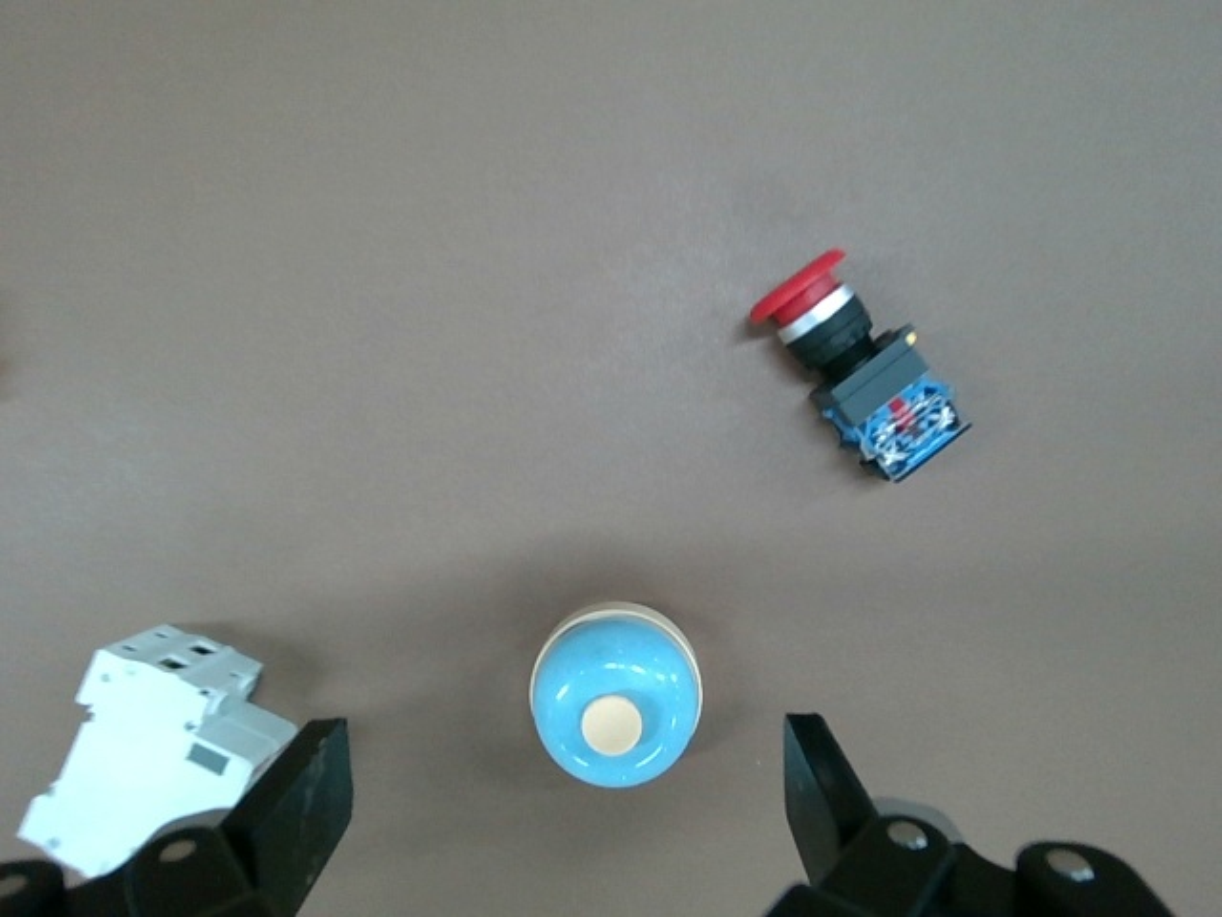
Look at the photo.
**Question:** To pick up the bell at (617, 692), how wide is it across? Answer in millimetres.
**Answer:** The bell at (617, 692): about 60 mm.

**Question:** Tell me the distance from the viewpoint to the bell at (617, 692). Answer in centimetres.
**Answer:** Maybe 24.6 cm.

